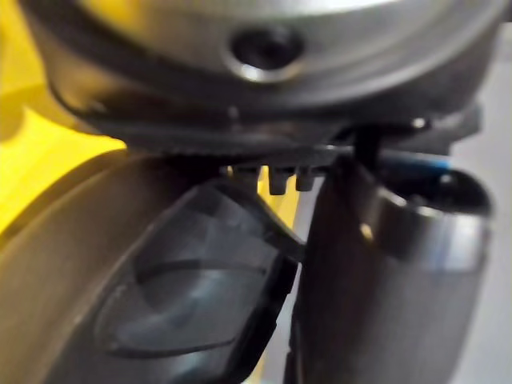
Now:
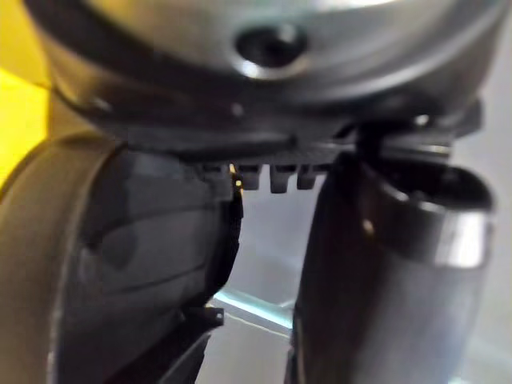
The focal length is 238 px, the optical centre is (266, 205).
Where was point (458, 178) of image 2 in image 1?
on the gripper
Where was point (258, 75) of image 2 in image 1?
moved
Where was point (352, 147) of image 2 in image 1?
on the gripper
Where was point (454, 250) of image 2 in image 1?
moved
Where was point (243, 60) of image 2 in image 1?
moved
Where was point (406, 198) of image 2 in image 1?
on the gripper
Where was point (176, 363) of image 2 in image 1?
out of view
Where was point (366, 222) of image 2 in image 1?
on the gripper
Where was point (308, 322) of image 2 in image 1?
on the gripper
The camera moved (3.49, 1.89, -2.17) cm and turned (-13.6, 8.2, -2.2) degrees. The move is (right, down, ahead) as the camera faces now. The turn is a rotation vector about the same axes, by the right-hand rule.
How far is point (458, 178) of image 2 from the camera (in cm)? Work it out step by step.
In image 1: it moves with the camera, so can't triangulate
Depth by eye: about 4.6 cm
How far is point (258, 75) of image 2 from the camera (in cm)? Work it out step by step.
In image 1: it moved, so can't triangulate
Depth by eye: about 4.8 cm
